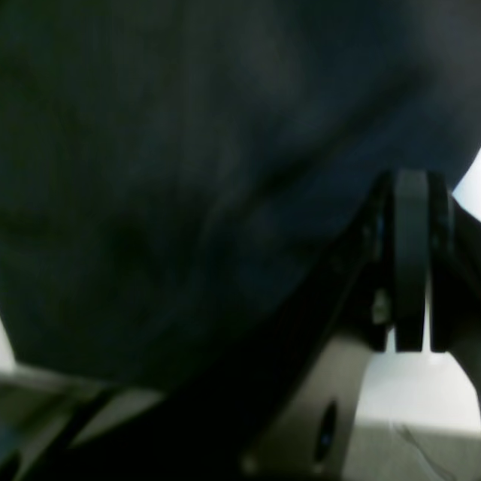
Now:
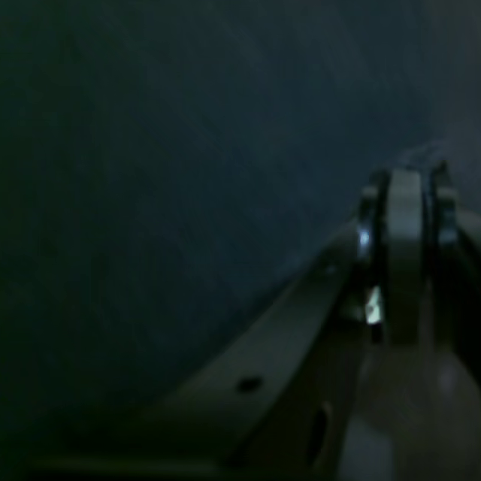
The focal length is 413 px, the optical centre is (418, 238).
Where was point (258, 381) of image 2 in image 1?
on the gripper
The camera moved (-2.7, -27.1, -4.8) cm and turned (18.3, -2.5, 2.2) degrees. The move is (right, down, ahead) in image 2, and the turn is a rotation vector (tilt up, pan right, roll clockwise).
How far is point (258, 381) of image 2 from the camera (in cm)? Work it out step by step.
Match in image 1: it moves with the camera, so can't triangulate
Depth by eye: about 5.8 cm
